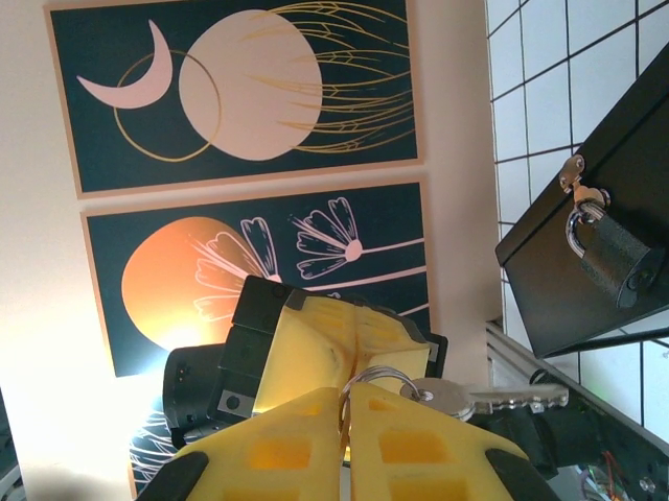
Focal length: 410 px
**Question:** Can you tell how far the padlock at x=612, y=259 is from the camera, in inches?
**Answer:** I'd estimate 7.0 in.

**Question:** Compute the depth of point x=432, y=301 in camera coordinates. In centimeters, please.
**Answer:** Estimated at 79.1 cm.

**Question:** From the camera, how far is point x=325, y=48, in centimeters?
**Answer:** Roughly 72.5 cm from the viewpoint.

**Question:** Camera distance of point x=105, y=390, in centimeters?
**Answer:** Close to 78.3 cm.

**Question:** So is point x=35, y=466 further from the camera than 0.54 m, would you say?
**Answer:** yes

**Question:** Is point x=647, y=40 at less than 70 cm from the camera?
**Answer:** yes

